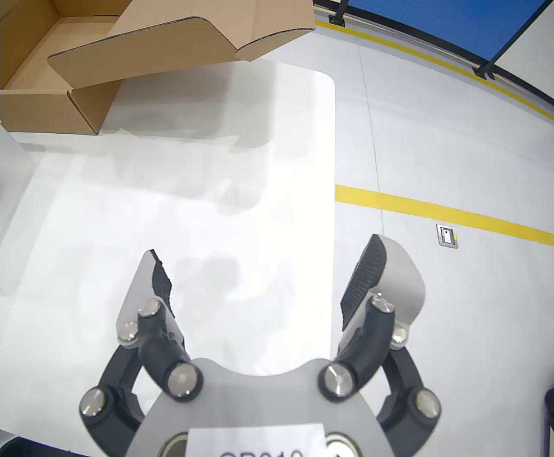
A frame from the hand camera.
**How far does the spot at pixel (285, 84) lie from the point of view of this shot (inches)? Number only.**
13.5

**How far from the camera would you say the spot at pixel (239, 69) is (inches)? Number only.**
13.4

**How much distance separates the camera from the spot at pixel (198, 46) (inches)? Number only.**
6.6

